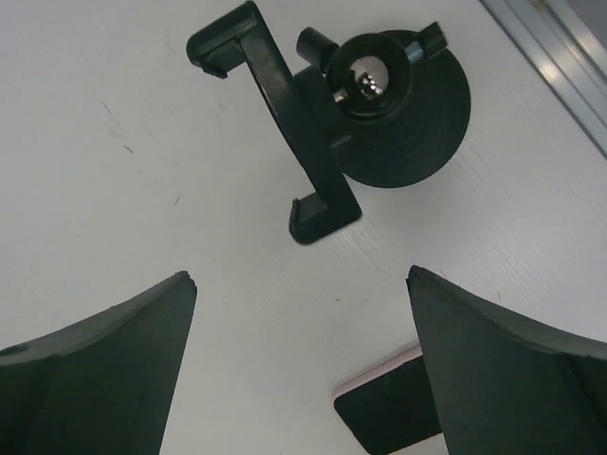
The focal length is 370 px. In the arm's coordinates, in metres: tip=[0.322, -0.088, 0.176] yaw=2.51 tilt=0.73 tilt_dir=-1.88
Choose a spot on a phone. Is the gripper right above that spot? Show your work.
Phone: pixel (386, 408)
Where the gripper would land: (358, 215)
Gap right in the picture: about 0.030 m
Gap up in the picture: about -0.174 m
Picture right, in the arm's axes = (cos(yaw), sin(yaw)) = (cos(2.51), sin(2.51)) = (-0.807, 0.590)
Picture up, in the arm's axes = (-sin(yaw), cos(yaw)) = (-0.590, -0.807)
Move = gap right * picture right + gap up * picture up = 0.030 * (-0.807, 0.590) + (-0.174) * (-0.590, -0.807) = (0.078, 0.158) m
Goal = tip + move = (0.322, -0.088) + (0.078, 0.158) = (0.400, 0.070) m
Length of the move = sqrt(0.078^2 + 0.158^2) = 0.176 m
Lined up (within 0.02 m)? 0.176 >= 0.02, so no
